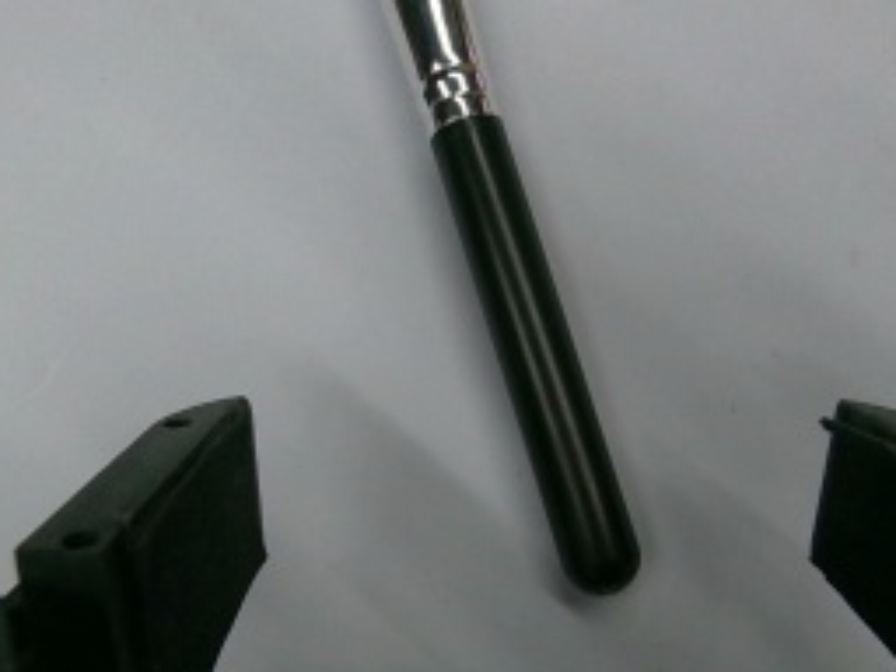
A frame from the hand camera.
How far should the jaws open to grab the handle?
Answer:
The true width of the handle is 0.4 inches.
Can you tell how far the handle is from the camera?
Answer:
The handle sits 4.4 inches from the camera.
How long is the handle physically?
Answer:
Based on the photo, the length of the handle is estimated at 2.9 inches.
